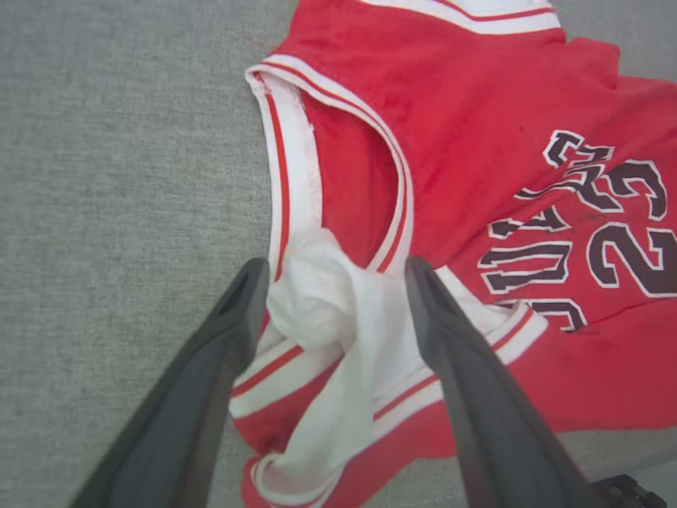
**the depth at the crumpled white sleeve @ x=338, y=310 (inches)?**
5.2

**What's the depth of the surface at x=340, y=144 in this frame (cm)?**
17.0

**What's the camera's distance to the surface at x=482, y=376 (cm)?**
6.7

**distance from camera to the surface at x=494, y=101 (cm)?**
19.0

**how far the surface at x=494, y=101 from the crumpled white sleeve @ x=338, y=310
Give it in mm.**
152

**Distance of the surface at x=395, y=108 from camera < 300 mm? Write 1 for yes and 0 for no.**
1

